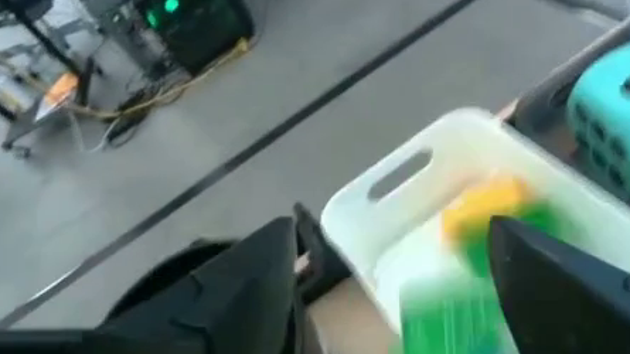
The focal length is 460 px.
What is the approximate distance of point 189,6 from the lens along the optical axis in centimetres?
270.1

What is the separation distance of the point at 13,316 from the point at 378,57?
6.241 feet

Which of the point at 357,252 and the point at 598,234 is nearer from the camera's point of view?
the point at 598,234

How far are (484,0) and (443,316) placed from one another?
2059 mm

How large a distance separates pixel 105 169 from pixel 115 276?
0.79m

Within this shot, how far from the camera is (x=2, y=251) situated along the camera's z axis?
7.868 ft

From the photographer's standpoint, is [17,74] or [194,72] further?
[17,74]

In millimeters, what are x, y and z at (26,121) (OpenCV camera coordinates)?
(-1719, -339, 2873)

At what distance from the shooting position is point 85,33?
3567 mm

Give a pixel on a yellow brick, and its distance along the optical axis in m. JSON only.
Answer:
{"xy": [484, 200], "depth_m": 0.315}

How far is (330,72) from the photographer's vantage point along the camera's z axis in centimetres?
217.7

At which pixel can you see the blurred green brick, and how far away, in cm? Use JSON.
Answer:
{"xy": [446, 316], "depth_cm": 27.6}

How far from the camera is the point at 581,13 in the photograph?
1.68m

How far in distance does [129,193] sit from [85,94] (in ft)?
3.58

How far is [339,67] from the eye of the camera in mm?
2181

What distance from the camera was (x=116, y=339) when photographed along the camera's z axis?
0.04m

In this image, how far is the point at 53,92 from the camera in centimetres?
298.2

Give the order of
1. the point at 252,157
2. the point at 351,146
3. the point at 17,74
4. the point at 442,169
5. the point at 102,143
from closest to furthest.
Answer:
the point at 442,169 → the point at 351,146 → the point at 252,157 → the point at 102,143 → the point at 17,74

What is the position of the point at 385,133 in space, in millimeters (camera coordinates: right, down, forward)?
(277, -168, 1759)
